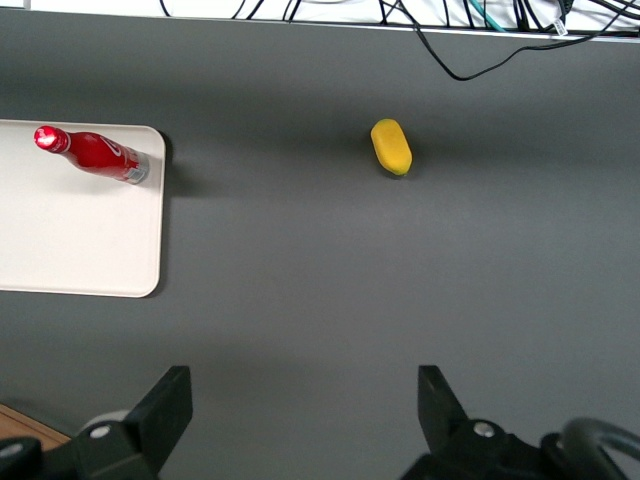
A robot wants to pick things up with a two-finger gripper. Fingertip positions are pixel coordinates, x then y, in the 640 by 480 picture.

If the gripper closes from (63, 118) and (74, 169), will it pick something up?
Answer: Yes

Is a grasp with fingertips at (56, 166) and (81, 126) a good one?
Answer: Yes

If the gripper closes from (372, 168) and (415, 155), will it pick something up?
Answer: Yes

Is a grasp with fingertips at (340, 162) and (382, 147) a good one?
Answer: No

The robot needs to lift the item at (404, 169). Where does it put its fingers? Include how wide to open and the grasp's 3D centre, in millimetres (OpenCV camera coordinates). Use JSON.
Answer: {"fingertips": [[362, 162], [416, 139]], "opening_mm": 89, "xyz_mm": [98, -136, 585]}

